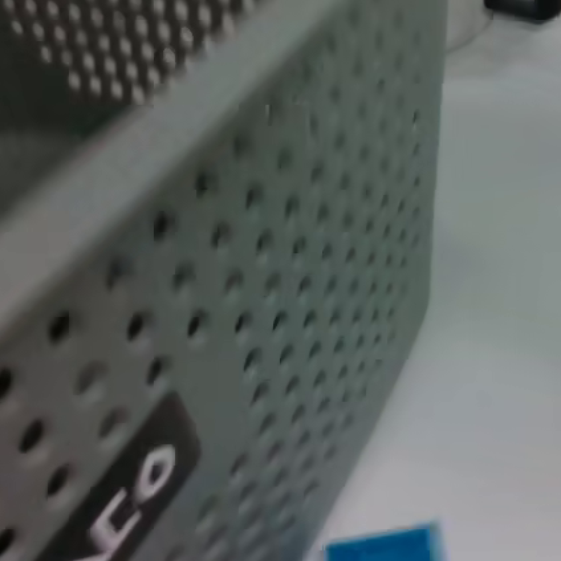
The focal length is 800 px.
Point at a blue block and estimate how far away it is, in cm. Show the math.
Pixel: (383, 553)
Edges: (325, 546), (442, 546)
Apparent span = 442 - 325 = 117 px
Real span ≈ 3.3 cm
Distance = focal length × real span / apparent span = 800 × 3.3 / 117 = 22.6 cm
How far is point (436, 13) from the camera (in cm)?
19.6
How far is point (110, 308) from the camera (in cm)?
11.0
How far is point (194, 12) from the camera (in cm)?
28.5
